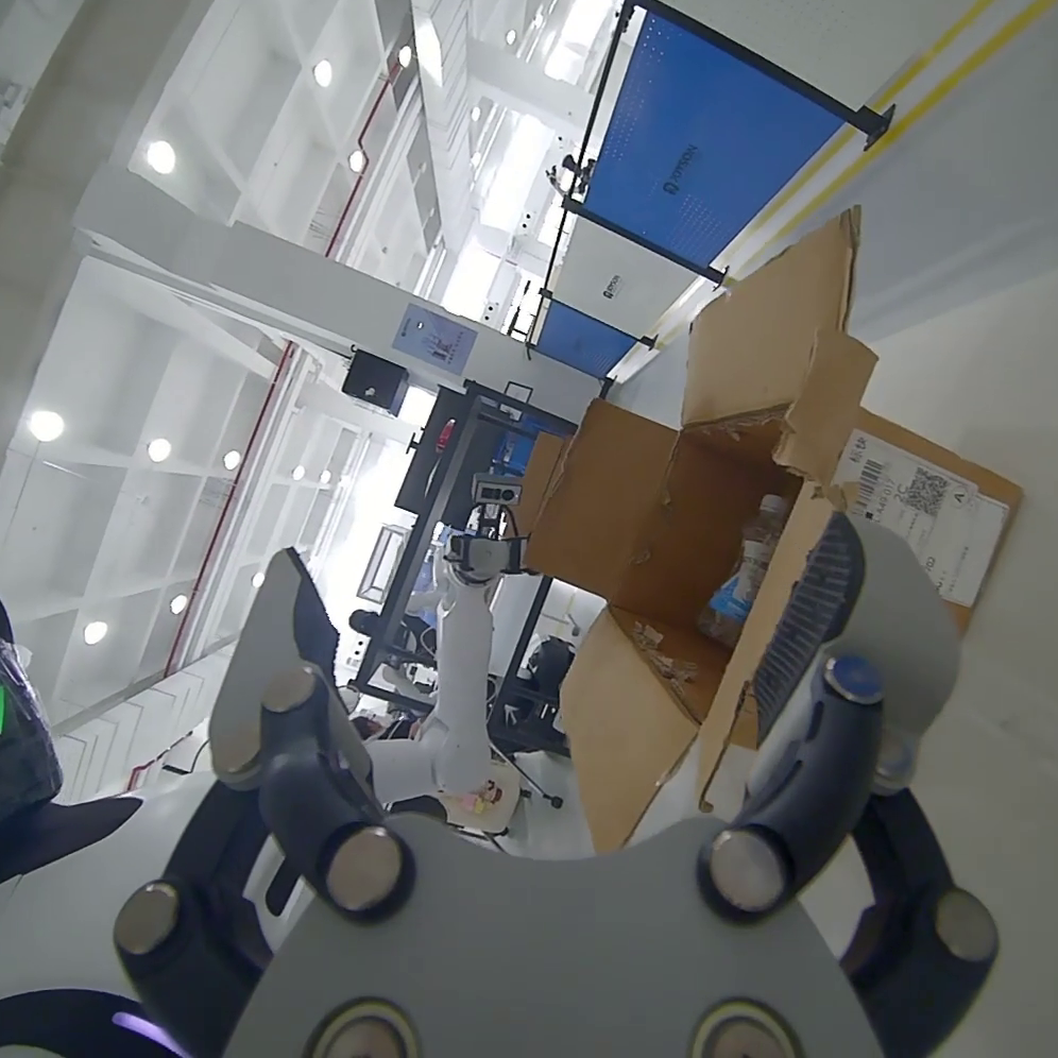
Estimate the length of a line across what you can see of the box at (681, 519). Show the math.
True size ≈ 45.8 cm
Opposite edges: (586, 813), (764, 266)
Size in pixels = √((764 - 586)² + (813 - 266)²) = 575 px
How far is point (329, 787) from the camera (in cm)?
6.6
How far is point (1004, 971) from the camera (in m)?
0.241
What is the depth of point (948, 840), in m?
0.303
